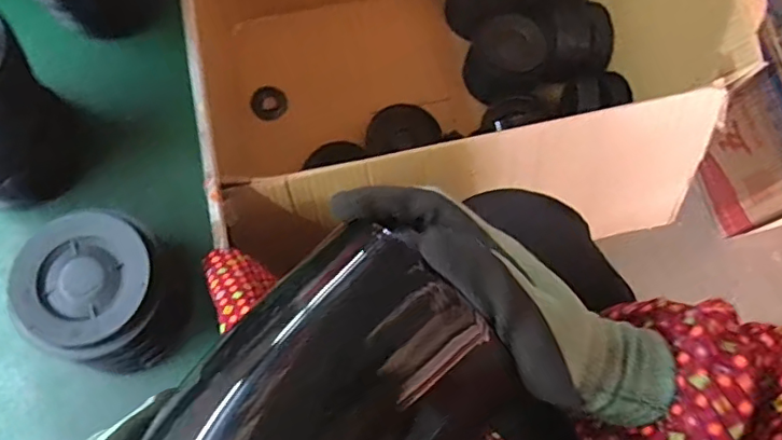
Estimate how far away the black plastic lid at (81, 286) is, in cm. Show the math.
Edge pixels: (85, 210), (85, 363)
Physical size: about 12.3 cm
Size in pixels = 363 - 210 = 153 px
Focal length: about 600 px
Distance from the camera = focal length * physical size / size in pixels = 600 * 12.3 / 153 = 48.2 cm
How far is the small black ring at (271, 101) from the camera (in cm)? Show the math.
Edge pixels: (249, 103), (289, 104)
Physical size: about 6.7 cm
Size in pixels = sqrt((289 - 249)^2 + (104 - 103)^2) = 40 px
Distance from the camera = focal length * physical size / size in pixels = 600 * 6.7 / 40 = 100.5 cm
